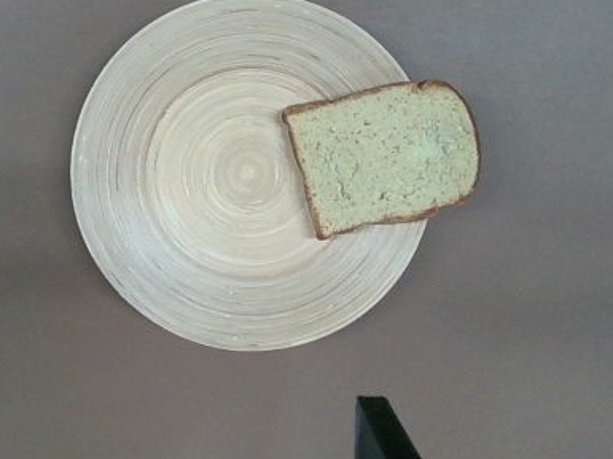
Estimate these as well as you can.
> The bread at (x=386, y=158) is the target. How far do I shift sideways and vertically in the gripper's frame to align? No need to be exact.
right: 0.15 m and up: 0.05 m
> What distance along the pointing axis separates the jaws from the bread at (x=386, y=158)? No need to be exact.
0.33 m
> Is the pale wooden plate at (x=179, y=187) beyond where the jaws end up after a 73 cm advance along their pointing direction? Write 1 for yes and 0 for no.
0
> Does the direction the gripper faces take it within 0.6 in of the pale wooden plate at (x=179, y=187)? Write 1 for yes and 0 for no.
0
